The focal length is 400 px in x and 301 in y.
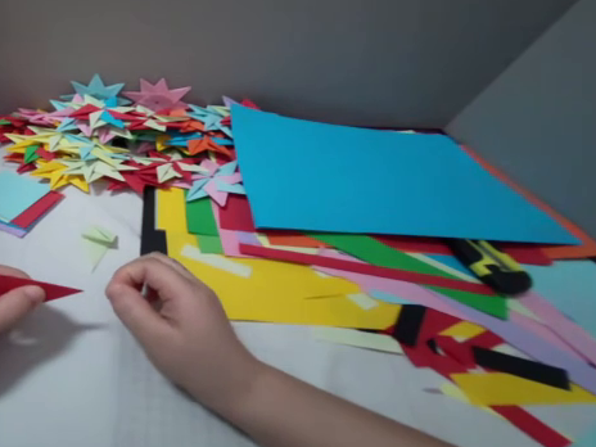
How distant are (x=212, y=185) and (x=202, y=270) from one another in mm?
128

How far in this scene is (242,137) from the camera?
484mm

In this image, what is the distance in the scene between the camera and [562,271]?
21.48 inches

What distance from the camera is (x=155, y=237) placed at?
1.301 ft

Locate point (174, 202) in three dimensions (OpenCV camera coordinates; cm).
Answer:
(-11.5, -2.4, 43.5)

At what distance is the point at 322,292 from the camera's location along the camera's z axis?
423mm

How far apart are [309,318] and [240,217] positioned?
0.417 ft

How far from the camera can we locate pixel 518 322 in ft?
1.573

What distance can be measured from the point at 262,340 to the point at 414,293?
15.4cm

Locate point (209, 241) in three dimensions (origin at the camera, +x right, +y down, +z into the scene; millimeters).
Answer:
(-75, 27, 412)

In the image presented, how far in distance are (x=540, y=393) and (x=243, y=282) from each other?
0.685ft

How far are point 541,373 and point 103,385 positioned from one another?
1.071 ft

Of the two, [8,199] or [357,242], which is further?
[357,242]

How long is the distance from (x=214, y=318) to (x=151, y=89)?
375 mm

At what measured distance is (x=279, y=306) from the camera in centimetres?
39.6

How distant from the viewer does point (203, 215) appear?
434 mm

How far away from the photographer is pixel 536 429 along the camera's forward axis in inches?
16.38

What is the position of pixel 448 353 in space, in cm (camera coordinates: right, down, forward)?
(9.6, 12.6, 43.3)

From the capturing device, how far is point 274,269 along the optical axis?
16.43 inches
